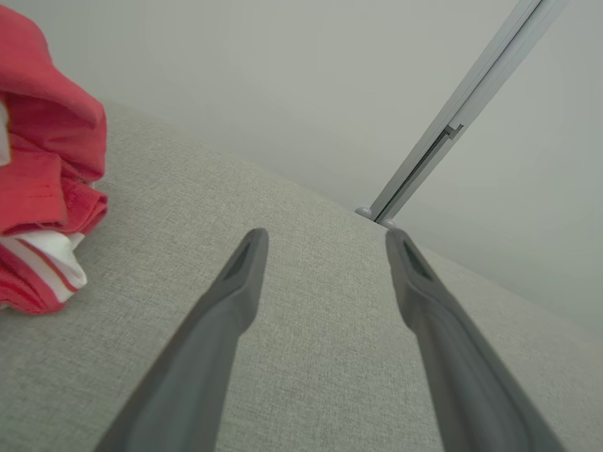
1. Let me know the depth of the surface at 32,353. I need it in cm.
16cm
2. What distance separates the surface at 445,420 from the camera? I need it in cm.
6cm
3. How far are the surface at 245,36 and the surface at 433,162 from each other? I need it in cm.
44cm
4. Looking at this photo, would you say the surface at 349,201 is nearer to the camera than the surface at 245,36? True or false?
False
5. Using depth, how far is the surface at 277,120 from the surface at 445,420? I need it in cm.
64cm
6. What's the distance from my viewpoint to the surface at 277,120? I need it in cm.
64cm
